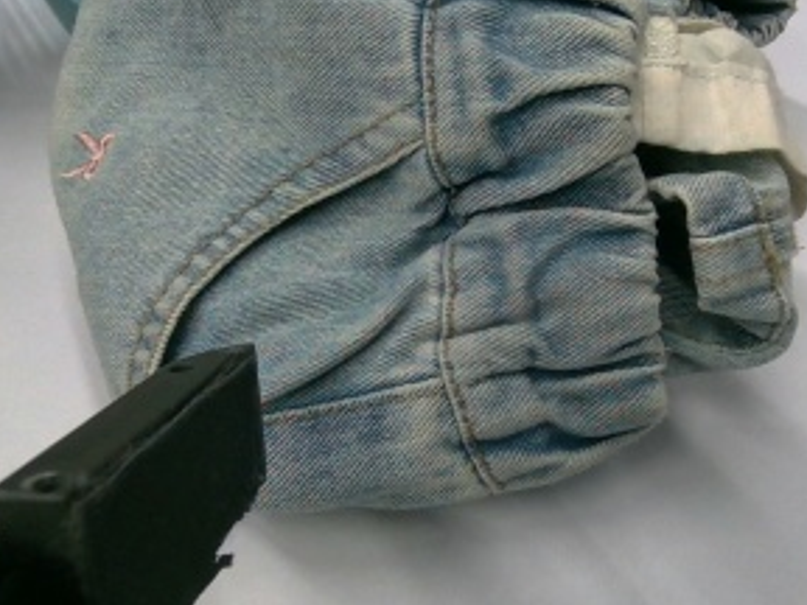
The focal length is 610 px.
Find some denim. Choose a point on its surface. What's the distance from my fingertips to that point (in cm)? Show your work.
Where the fingertips would meet: pixel (543, 354), depth ~ 11.2 cm
Denim: pixel (371, 200), depth ~ 13.1 cm
Forward = object depth - fingertip depth = 13.1 - 11.2 = 1.9 cm
Right of the fingertips ~ -3.5 cm
Down from the fingertips ~ -3.2 cm
Total distance = sqrt(forward**2 + right**2 + down**2) = sqrt(1.9**2 + (-3.5)**2 + (-3.2)**2) = 5.1 cm
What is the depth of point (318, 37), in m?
0.134
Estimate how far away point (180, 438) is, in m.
0.068
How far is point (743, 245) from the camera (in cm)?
12.0
